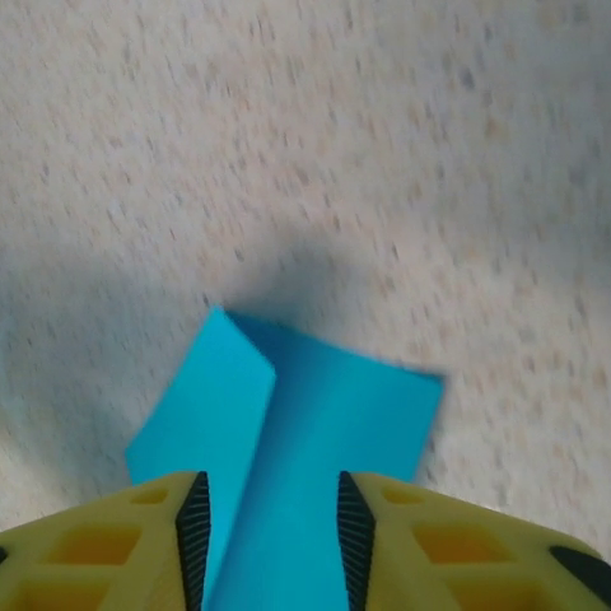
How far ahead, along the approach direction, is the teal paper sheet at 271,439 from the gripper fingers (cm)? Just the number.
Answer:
8.6
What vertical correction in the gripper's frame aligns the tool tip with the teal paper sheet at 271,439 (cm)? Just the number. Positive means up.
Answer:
-6.1
